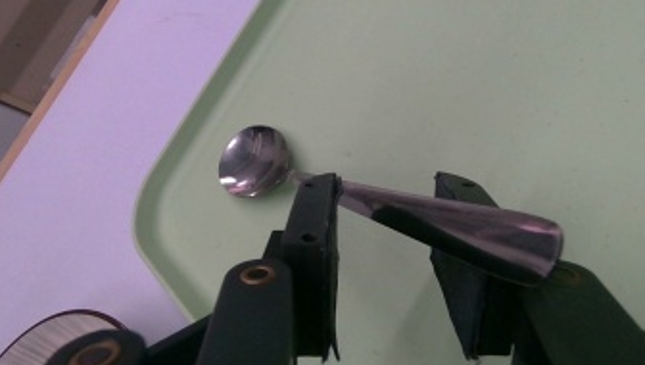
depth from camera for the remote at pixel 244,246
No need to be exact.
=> I can't see the remote here.
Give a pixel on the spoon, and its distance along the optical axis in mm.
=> 256,160, 191 millimetres
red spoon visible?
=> No.
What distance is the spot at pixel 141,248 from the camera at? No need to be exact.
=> Maybe 213 millimetres.
